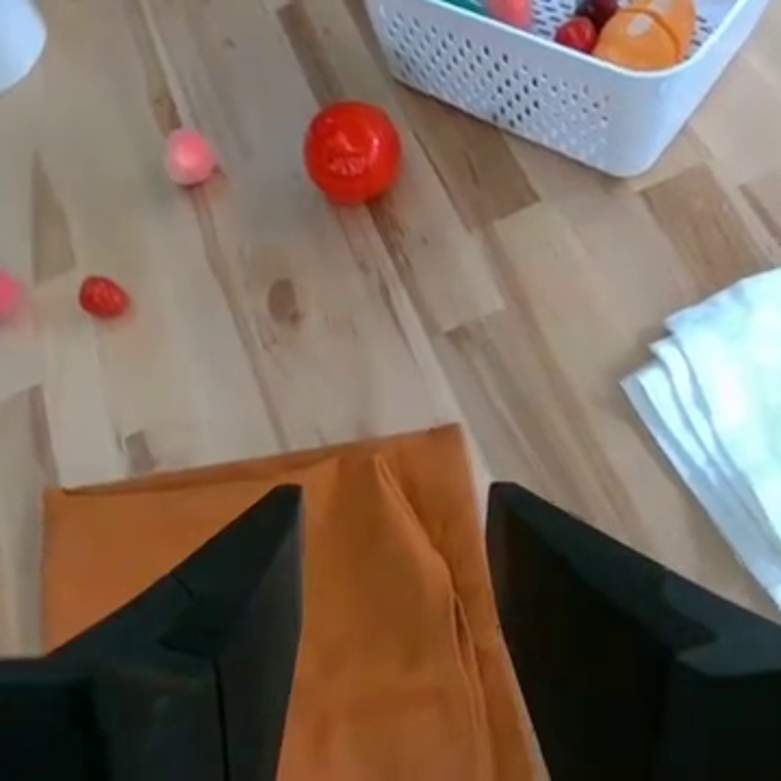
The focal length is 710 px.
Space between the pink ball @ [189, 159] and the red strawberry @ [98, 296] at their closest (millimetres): 74
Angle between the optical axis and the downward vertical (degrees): 23
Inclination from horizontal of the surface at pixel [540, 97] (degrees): 85
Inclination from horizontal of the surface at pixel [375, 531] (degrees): 15
